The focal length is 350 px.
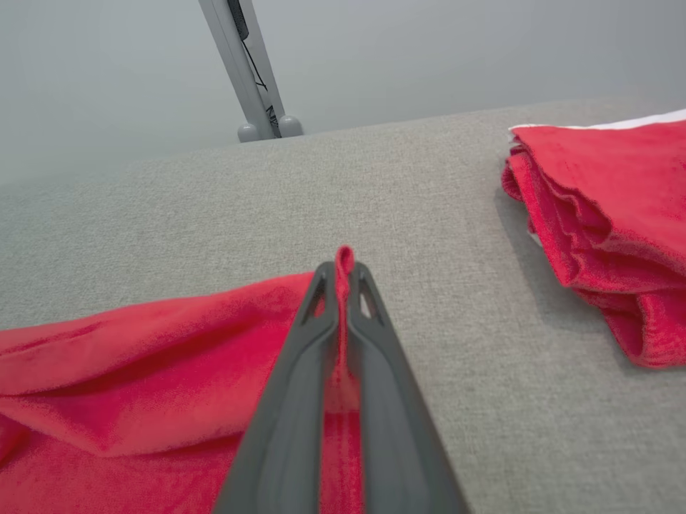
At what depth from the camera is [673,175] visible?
0.527 ft

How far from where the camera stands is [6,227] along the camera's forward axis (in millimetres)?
308

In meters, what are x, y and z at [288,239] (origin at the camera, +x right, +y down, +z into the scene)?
(-0.035, -0.012, 0.227)

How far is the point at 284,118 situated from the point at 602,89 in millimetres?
529

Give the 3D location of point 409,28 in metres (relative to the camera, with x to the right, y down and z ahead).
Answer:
(0.096, -0.335, 0.503)

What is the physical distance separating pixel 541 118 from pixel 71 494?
38.8 cm

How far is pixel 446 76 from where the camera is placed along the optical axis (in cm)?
55.1

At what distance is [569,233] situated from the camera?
14.9 centimetres

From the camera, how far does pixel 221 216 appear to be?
256mm

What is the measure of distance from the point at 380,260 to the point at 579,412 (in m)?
0.115

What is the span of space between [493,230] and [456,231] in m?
0.021

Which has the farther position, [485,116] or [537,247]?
[485,116]

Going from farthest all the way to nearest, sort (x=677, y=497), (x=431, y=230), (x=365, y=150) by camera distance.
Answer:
(x=365, y=150)
(x=431, y=230)
(x=677, y=497)

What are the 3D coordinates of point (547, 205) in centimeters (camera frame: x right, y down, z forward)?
(9.8, -2.5, 16.7)

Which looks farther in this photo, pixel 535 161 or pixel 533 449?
pixel 535 161

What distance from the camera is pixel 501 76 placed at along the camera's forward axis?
1.792 feet

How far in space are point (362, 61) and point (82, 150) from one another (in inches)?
21.63

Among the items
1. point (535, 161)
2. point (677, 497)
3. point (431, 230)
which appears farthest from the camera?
point (431, 230)

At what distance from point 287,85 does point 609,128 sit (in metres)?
0.490

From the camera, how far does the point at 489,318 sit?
0.556 ft

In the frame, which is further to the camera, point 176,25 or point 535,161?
point 176,25

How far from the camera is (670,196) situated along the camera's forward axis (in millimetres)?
151

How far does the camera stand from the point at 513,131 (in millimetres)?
216
